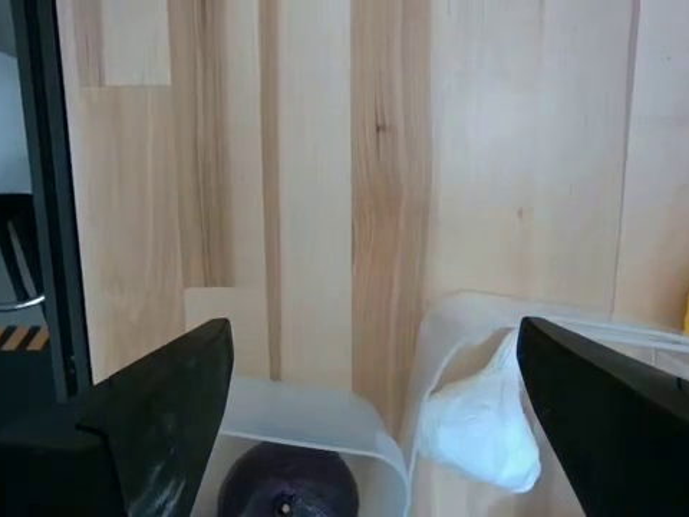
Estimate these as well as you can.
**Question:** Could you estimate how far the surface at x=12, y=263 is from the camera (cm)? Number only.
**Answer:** 100.6

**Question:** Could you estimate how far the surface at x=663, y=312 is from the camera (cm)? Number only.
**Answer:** 23.7

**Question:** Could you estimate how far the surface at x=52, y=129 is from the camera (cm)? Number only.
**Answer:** 22.8

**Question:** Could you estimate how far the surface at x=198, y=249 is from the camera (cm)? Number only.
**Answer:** 23.7

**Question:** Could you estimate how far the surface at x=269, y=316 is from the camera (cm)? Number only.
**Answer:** 24.2

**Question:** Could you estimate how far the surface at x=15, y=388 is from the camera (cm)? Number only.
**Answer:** 119.8

